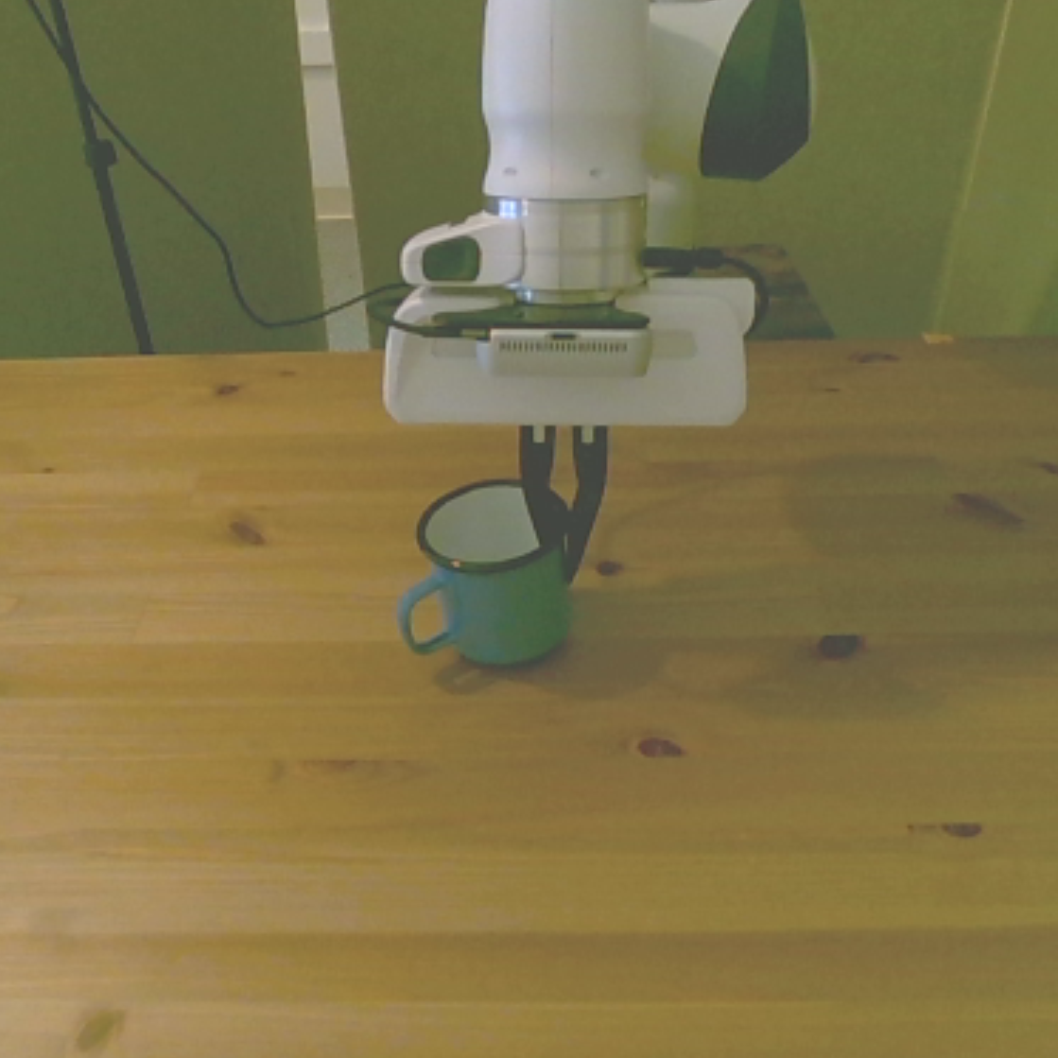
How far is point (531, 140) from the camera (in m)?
0.55
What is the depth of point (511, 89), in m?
0.54
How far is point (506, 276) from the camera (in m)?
0.57
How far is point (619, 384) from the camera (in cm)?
59.9
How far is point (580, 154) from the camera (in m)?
0.55
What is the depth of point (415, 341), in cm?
60.0
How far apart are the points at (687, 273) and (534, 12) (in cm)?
15.8
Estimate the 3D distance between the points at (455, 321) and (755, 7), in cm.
23.5
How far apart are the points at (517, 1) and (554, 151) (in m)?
0.07
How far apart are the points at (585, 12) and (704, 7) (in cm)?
11.7
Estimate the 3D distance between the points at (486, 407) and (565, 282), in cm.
8.9
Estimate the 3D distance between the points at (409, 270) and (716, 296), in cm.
16.2
